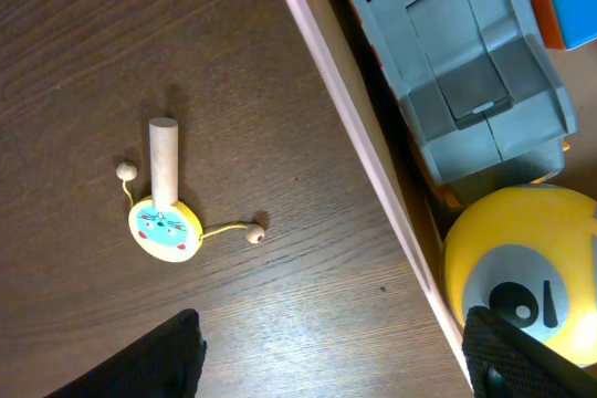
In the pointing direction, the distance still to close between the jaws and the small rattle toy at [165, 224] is 13.4 centimeters.
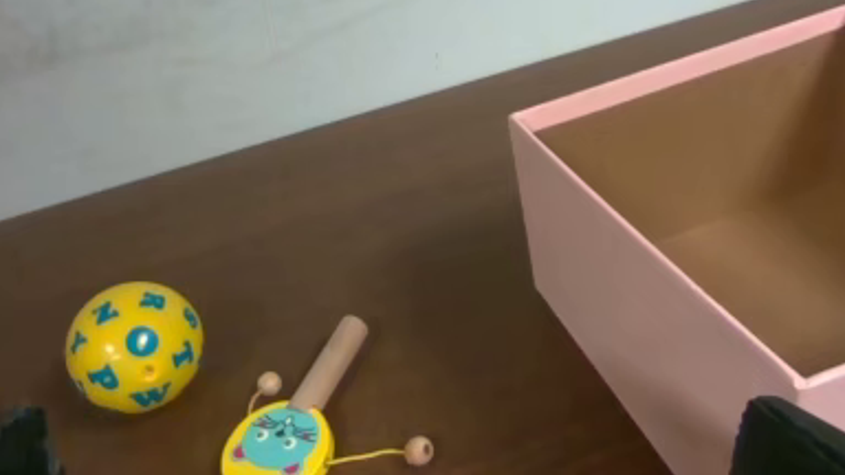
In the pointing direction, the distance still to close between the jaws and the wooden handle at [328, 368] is 19.9 centimeters.
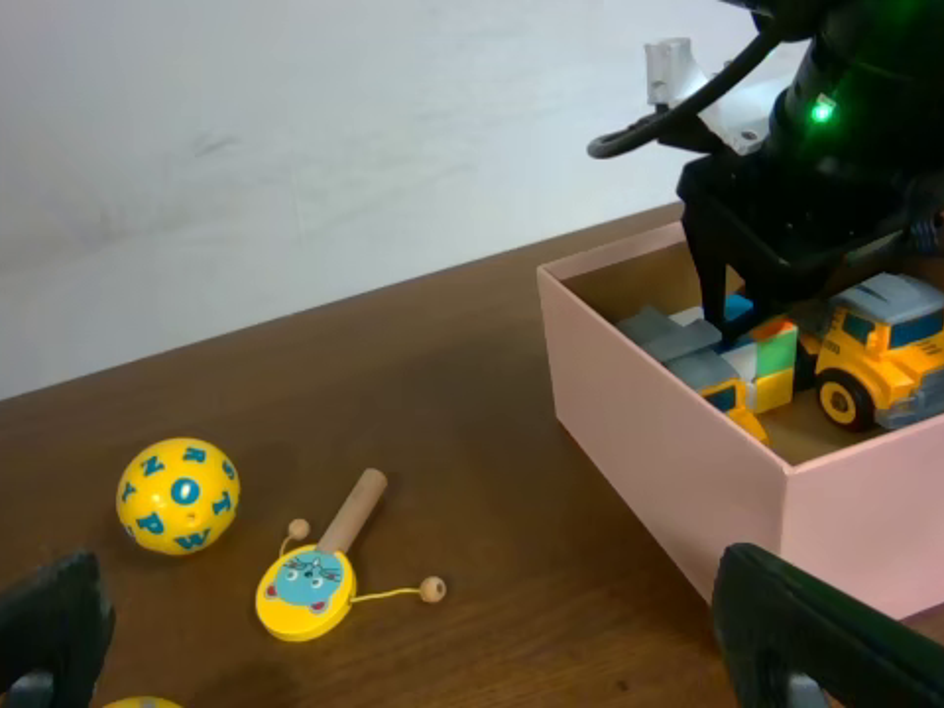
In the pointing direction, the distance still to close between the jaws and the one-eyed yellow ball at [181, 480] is 20.2 centimeters.
